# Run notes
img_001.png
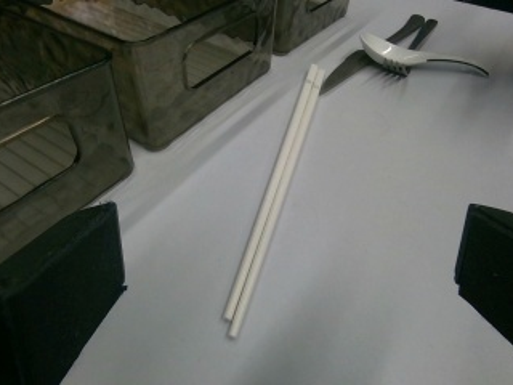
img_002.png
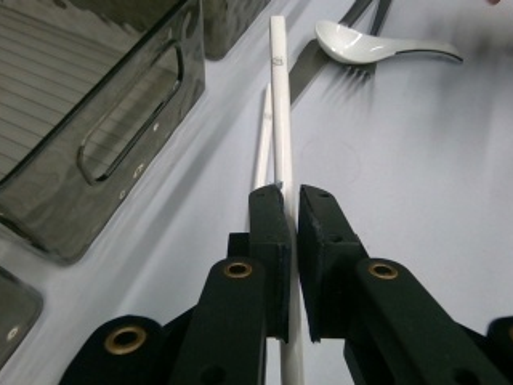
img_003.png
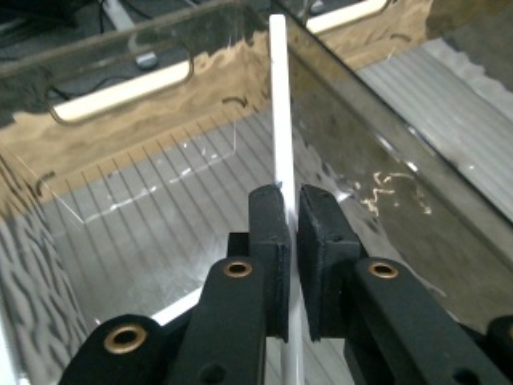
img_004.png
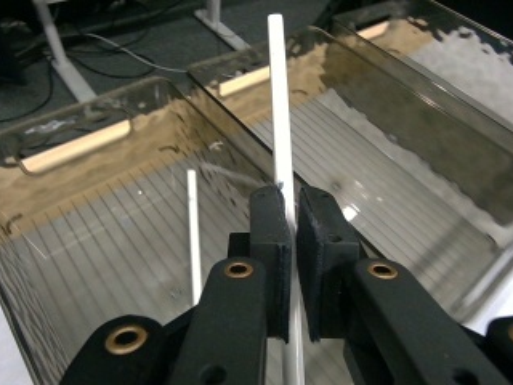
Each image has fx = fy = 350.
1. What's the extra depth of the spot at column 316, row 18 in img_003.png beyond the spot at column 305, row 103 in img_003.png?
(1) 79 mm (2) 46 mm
(2) 46 mm
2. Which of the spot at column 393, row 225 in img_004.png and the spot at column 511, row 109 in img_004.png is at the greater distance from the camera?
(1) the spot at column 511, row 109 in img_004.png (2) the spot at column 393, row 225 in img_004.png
(1) the spot at column 511, row 109 in img_004.png
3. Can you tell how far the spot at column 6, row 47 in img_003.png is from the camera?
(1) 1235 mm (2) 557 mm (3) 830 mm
(1) 1235 mm
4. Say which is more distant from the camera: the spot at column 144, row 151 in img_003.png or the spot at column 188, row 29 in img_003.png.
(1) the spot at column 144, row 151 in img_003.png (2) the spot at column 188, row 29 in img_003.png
(1) the spot at column 144, row 151 in img_003.png
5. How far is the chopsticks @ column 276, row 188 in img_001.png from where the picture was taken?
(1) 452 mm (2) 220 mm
(2) 220 mm
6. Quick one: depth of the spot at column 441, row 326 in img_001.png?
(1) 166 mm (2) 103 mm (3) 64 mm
(1) 166 mm
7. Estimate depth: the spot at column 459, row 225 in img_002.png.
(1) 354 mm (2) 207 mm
(2) 207 mm
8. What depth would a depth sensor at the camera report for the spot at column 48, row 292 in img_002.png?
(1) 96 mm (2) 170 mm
(2) 170 mm
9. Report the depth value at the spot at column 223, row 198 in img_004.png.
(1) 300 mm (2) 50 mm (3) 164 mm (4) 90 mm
(1) 300 mm
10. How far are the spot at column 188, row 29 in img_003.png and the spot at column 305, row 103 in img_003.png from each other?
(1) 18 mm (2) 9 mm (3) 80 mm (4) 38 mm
(3) 80 mm
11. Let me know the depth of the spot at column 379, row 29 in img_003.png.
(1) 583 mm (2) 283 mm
(2) 283 mm
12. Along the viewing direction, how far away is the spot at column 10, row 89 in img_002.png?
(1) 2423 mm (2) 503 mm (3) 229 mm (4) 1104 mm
(3) 229 mm
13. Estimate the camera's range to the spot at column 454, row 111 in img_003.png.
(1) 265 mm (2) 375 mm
(1) 265 mm
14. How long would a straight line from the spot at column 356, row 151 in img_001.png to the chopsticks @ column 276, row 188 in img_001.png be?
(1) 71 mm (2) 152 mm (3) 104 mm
(1) 71 mm
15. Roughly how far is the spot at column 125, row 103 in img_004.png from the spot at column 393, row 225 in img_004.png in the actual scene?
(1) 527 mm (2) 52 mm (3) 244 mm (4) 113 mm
(3) 244 mm
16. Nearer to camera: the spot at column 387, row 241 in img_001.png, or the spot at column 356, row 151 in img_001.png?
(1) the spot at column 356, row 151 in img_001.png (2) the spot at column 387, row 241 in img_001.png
(2) the spot at column 387, row 241 in img_001.png
